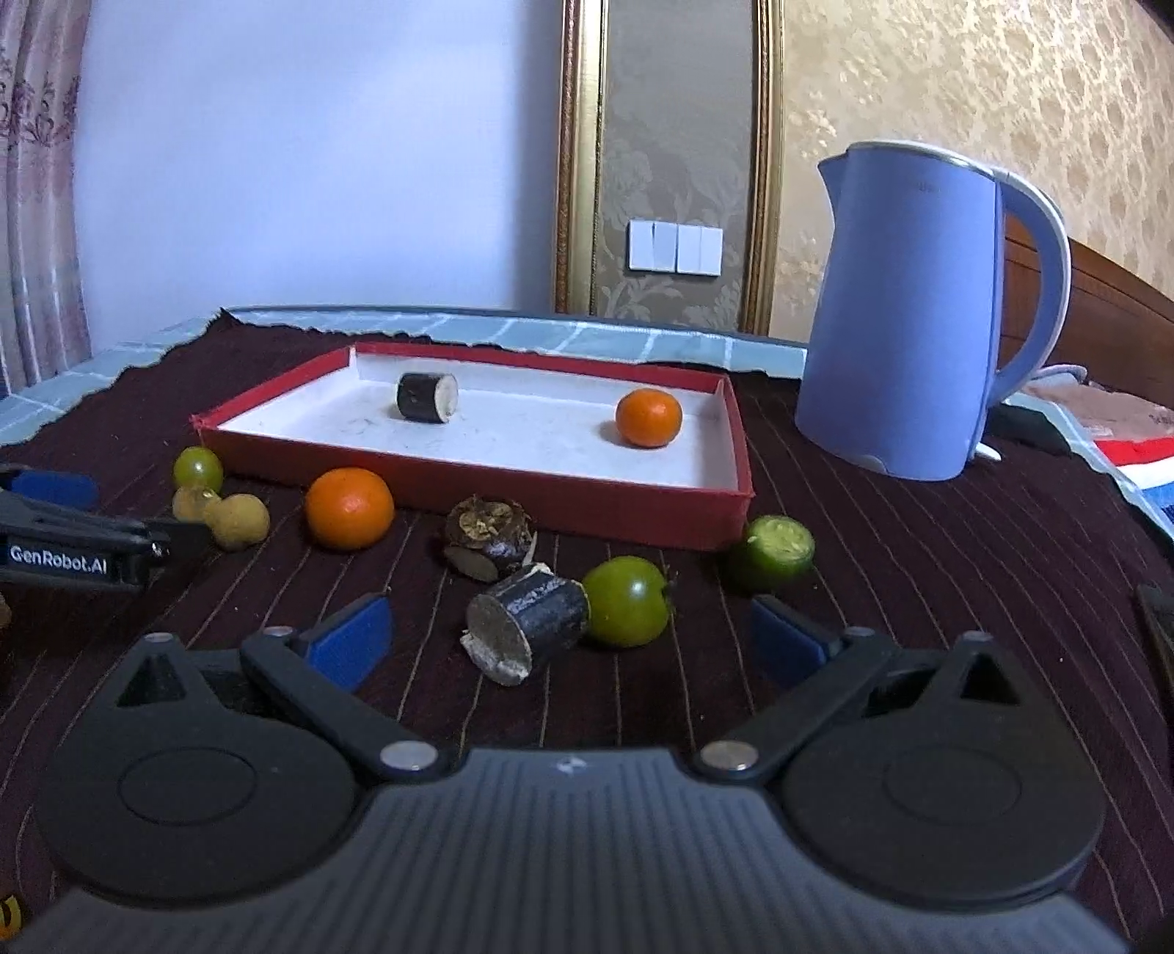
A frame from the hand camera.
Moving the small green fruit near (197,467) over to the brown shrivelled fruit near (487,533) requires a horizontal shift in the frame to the right.
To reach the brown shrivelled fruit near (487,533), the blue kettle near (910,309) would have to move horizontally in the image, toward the left.
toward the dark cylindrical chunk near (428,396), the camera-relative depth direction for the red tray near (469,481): farther
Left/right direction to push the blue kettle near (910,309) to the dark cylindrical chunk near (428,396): left.
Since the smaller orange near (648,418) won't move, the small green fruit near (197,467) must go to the right in the image to meet it.
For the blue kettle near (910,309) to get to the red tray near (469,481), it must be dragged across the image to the left.
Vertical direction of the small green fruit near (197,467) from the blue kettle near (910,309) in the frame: down
